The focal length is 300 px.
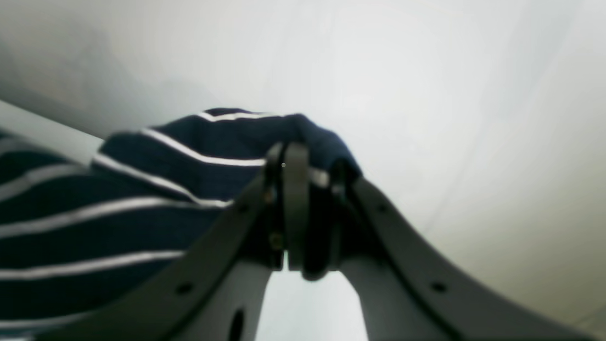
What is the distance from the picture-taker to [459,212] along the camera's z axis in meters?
0.69

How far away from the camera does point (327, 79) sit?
55.9 cm

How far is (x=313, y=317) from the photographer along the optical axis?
0.48 m

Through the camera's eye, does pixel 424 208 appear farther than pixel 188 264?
Yes

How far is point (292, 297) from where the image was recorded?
0.49 metres

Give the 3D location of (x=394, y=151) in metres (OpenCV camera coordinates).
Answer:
(0.190, -0.039, 0.620)

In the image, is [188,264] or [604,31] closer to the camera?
[188,264]

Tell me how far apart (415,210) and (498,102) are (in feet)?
0.93

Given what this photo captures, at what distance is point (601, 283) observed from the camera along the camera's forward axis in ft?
2.47

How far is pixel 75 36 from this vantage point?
579mm

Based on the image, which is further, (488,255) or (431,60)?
(488,255)

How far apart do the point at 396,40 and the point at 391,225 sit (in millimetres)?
510

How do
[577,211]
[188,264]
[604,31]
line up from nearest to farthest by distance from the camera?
[188,264], [604,31], [577,211]

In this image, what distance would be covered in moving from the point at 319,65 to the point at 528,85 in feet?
1.21

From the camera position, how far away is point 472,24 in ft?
1.58

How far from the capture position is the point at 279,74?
1.855 ft

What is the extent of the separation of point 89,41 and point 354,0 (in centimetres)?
49.2

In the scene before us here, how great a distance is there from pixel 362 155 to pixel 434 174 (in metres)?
0.16

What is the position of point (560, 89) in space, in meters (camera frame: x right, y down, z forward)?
(0.453, -0.143, 0.515)

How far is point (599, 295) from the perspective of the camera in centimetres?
77.8

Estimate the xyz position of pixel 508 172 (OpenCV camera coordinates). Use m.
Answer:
(0.431, 0.004, 0.616)

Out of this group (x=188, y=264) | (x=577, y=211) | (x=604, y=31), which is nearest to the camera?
(x=188, y=264)

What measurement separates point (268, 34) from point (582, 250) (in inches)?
34.54
